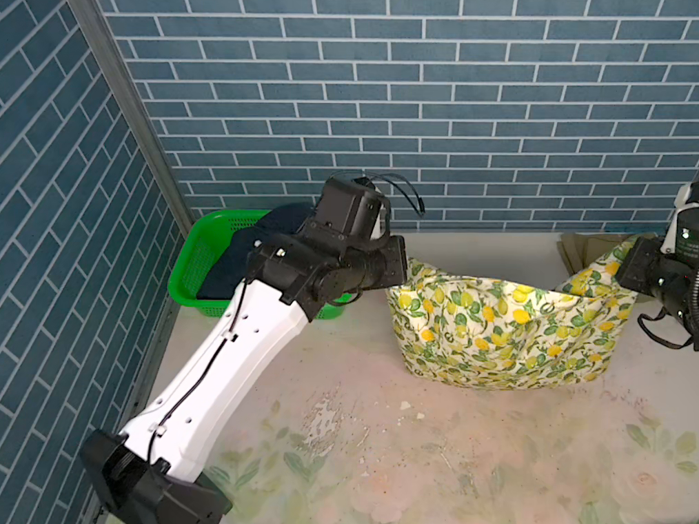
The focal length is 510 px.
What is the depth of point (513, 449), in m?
0.899
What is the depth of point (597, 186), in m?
1.170
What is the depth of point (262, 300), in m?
0.480
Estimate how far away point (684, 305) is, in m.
0.510
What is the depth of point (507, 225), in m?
1.273
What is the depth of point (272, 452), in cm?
89.8
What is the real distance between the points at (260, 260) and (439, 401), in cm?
56.1
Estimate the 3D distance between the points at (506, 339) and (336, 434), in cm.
40.2
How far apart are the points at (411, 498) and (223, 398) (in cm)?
50.4
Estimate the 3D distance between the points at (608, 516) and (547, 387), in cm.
22.4
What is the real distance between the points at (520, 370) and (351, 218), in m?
0.392
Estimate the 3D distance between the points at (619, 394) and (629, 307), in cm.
26.9
